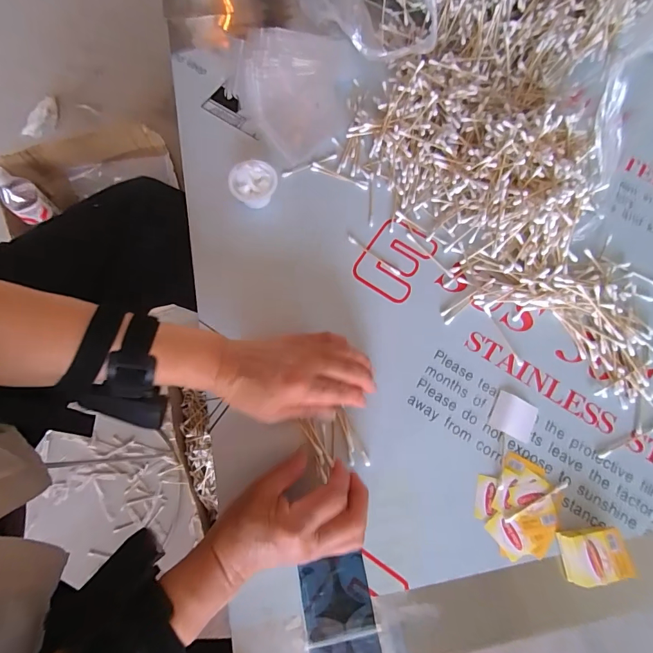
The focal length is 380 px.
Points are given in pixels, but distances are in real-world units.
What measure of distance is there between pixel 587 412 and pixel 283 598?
34.8cm

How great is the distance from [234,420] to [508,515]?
0.28 meters

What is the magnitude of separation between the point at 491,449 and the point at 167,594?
1.010 ft

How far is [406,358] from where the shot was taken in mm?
409

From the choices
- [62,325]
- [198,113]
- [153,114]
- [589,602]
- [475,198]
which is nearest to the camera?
[62,325]

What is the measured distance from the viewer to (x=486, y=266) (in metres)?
0.43

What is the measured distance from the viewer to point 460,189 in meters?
0.43

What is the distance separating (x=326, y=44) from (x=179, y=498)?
817 millimetres

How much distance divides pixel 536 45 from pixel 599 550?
1.818 ft

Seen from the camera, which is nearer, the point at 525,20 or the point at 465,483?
the point at 465,483

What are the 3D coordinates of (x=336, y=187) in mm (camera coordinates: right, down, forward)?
(12, -168, 468)

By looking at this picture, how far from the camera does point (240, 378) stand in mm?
327

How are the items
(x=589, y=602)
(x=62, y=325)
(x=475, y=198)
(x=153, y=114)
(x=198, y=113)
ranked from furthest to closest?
(x=153, y=114) > (x=198, y=113) > (x=475, y=198) > (x=589, y=602) > (x=62, y=325)

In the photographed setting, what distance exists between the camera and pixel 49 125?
1.00 metres

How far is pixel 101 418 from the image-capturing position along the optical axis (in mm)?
800

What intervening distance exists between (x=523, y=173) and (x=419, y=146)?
0.12 metres

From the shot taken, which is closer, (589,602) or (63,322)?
(63,322)

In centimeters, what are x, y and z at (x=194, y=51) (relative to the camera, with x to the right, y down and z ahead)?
(-17.8, -37.0, 51.8)

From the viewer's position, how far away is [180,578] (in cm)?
29.3

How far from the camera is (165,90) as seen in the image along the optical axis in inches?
41.92

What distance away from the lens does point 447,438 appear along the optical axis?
387 millimetres

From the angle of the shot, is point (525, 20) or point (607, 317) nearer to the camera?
point (607, 317)

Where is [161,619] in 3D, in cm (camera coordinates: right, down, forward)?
(-11.7, 20.8, 27.4)
